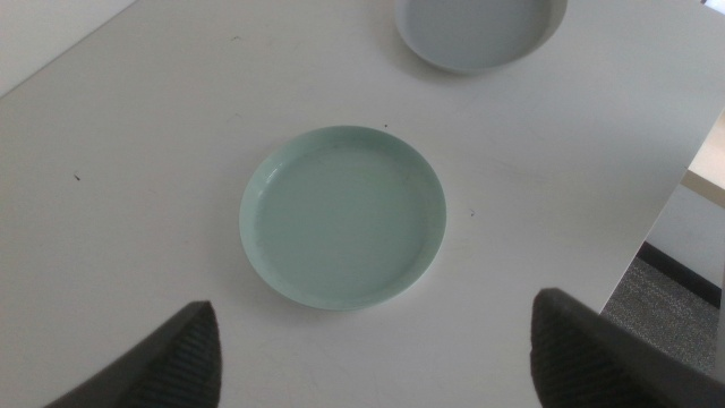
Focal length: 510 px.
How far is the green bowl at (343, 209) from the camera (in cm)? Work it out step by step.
True size ≈ 18.4 cm
Opposite edges: (240, 208), (444, 227)
Size in the image = √((444 - 240)² + (227 - 208)²) = 205 px
Distance = focal length × true size / size in the image = 510 × 18.4 / 205 = 45.8 cm
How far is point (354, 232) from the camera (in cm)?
47.3
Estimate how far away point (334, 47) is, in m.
0.621
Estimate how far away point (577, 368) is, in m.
0.098
